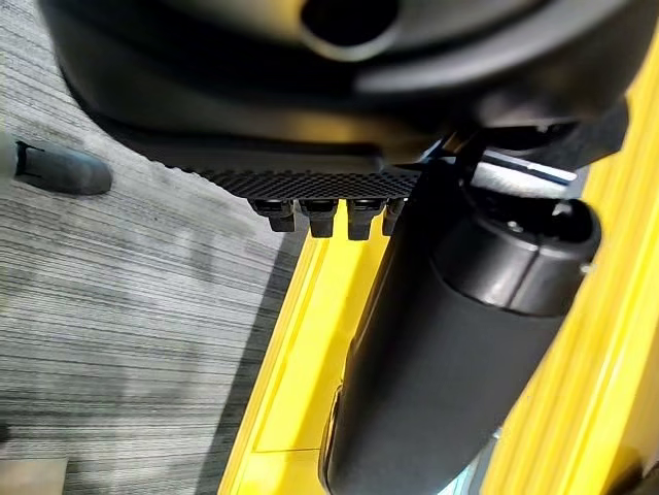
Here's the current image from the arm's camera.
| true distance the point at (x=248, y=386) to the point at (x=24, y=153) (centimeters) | 55.5 |
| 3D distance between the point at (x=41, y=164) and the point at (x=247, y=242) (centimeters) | 32.4 |
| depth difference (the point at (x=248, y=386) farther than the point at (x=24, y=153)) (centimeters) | 27.9 |
